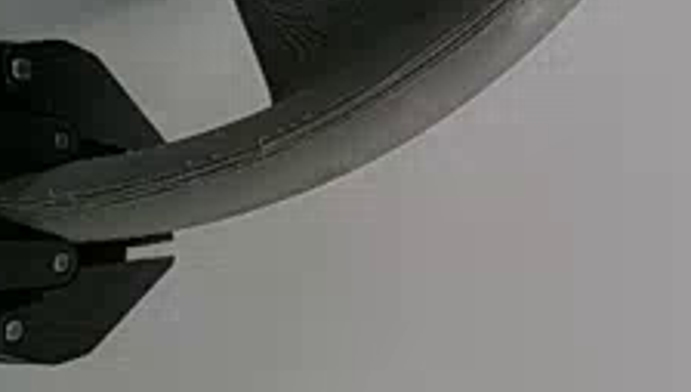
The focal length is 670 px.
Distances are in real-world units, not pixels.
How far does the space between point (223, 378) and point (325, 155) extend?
10.25 inches

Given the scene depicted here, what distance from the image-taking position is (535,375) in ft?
1.087

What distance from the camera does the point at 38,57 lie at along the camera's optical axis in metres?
0.123

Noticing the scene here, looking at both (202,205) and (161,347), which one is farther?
(161,347)

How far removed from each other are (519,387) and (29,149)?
0.280 metres

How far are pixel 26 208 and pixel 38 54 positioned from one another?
2.8 cm

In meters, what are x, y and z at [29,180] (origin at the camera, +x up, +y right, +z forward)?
(0.002, -0.050, 0.114)

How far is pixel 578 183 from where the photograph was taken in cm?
33.1

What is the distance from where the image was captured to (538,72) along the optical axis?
33.4cm

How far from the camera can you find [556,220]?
33.1 centimetres

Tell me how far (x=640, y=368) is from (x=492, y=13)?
0.288 meters

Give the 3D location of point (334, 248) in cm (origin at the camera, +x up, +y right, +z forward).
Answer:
(-2.6, -0.4, 34.0)

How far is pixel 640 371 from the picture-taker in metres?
0.327

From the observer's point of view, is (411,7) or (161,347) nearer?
(411,7)

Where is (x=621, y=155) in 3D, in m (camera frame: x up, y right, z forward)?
(0.021, 0.144, 0.330)

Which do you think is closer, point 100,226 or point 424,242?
point 100,226

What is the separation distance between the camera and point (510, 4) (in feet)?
0.327

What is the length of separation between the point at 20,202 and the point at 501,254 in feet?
0.848

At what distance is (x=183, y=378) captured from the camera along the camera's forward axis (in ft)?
1.130

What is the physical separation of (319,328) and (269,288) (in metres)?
0.032

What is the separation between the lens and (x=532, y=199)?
333 millimetres
